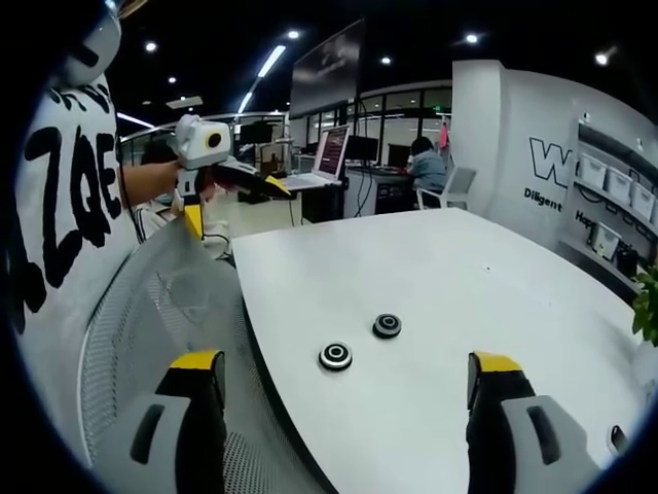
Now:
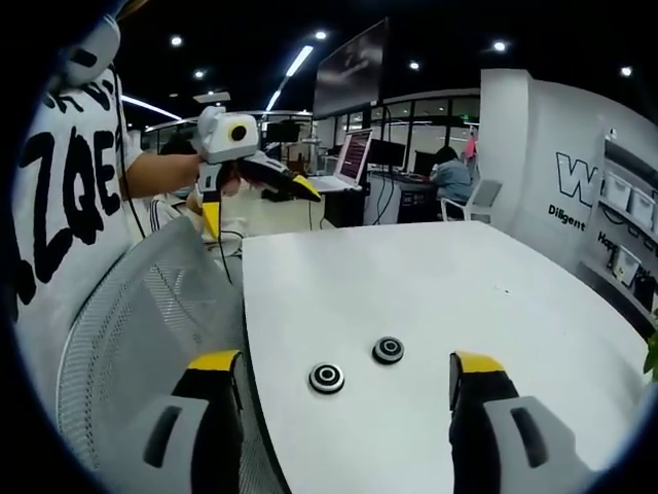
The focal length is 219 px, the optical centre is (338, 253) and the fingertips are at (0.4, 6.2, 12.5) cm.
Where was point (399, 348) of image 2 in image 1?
[397, 323]
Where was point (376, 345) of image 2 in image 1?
[376, 321]
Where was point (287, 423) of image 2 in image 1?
[305, 403]
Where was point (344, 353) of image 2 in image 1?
[348, 331]
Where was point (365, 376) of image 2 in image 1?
[369, 351]
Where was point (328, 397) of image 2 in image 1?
[339, 373]
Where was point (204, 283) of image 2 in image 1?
[200, 283]
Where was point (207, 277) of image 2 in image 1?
[203, 277]
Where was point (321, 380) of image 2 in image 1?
[331, 357]
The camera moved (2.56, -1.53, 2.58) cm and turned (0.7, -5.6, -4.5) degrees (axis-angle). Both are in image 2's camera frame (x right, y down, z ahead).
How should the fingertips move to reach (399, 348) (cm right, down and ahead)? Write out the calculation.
In image 1: (397, 323)
Lens distortion: too large to triangulate
Estimated depth ≈ 27.9 cm
Right of the camera ≈ 8.6 cm
Down from the camera ≈ 13.4 cm
Offset = (right, down, depth) − fingertips = (8.6, 13.4, 27.9) − (0.4, 6.2, 12.5) = (8.2, 7.2, 15.4) cm
Between the fingers? no
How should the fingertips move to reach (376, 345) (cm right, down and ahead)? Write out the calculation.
In image 1: (376, 321)
Lens distortion: too large to triangulate
Estimated depth ≈ 28.4 cm
Right of the camera ≈ 5.4 cm
Down from the camera ≈ 12.9 cm
Offset = (right, down, depth) − fingertips = (5.4, 12.9, 28.4) − (0.4, 6.2, 12.5) = (5.0, 6.7, 15.9) cm
Between the fingers? no
